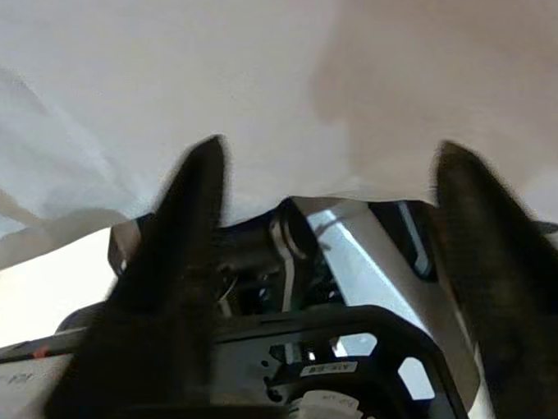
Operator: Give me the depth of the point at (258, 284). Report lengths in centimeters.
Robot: 89.5 cm.
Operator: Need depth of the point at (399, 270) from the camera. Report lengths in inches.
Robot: 29.9 in.
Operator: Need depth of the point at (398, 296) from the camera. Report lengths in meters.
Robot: 0.758 m.
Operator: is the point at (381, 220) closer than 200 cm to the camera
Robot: Yep.
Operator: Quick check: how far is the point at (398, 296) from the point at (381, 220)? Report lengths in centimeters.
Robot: 11.1 cm.
